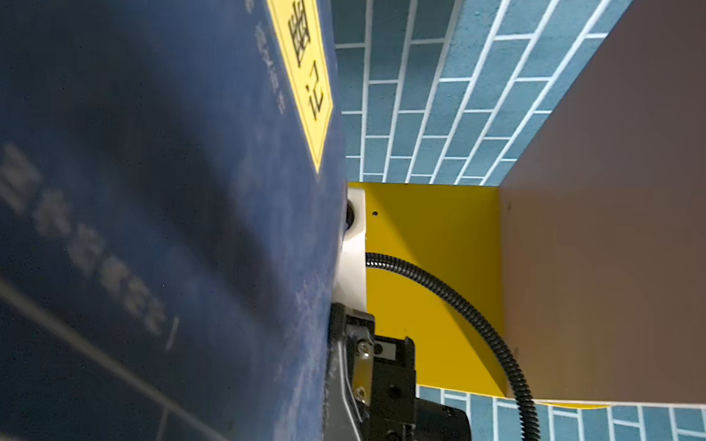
Prompt: How far back from the lens is the point at <368, 54>? Answer in a sentence.
Response: The camera sees the point at <368, 54> at a depth of 48.3 centimetres.

Prompt: I'd like the distance from the camera to the point at <359, 135>. Answer in a sentence.
Response: In camera coordinates, the point at <359, 135> has a depth of 64.1 centimetres.

Prompt: Along the viewing direction, how far away is the point at <658, 13>? Answer in a sentence.
Response: The camera sees the point at <658, 13> at a depth of 25.5 centimetres.

Prompt: Figure out whether the point at <672, 404> or the point at <553, 295> is nearer the camera. Answer in a sentence.
Response: Measured from the camera, the closer of the point at <553, 295> and the point at <672, 404> is the point at <672, 404>.

Prompt: What's the depth of the point at <630, 400> in this frame? Answer in a sentence.
Response: The range from the camera to the point at <630, 400> is 25.2 centimetres.

Prompt: Tell me how far into the scene the point at <699, 308> sits, measured from the camera. Answer in a sentence.
Response: Relative to the camera, the point at <699, 308> sits at a depth of 21.4 centimetres.

Prompt: Estimate how far the point at <553, 295> lies from the point at <699, 308> in the physical scene. Answer in a sentence.
Response: The straight-line distance between the point at <699, 308> and the point at <553, 295> is 13.2 centimetres.

